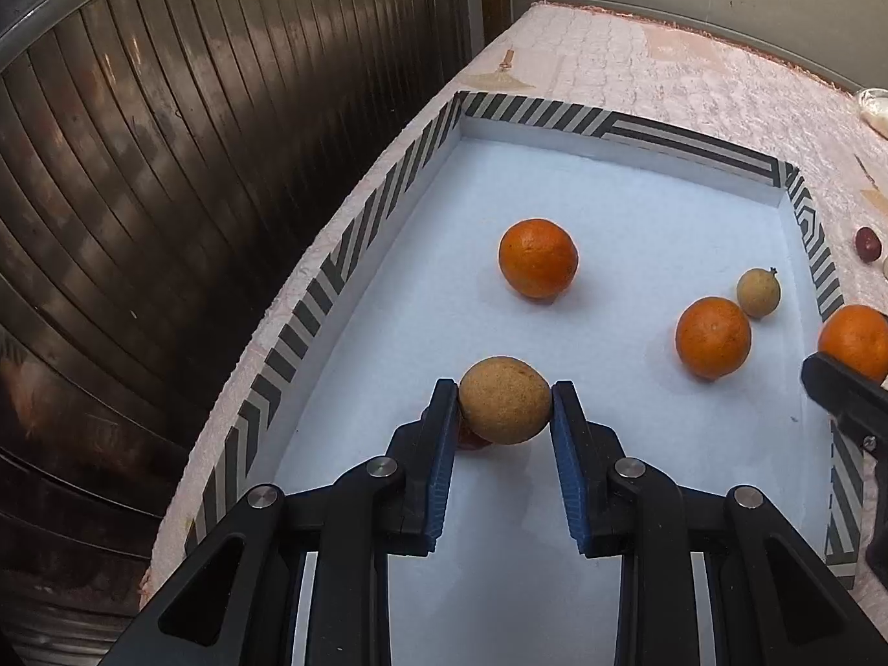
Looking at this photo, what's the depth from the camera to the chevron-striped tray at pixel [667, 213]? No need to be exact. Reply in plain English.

The distance between the lens and the chevron-striped tray at pixel [667, 213] is 21 cm.

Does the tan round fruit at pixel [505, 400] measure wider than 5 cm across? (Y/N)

N

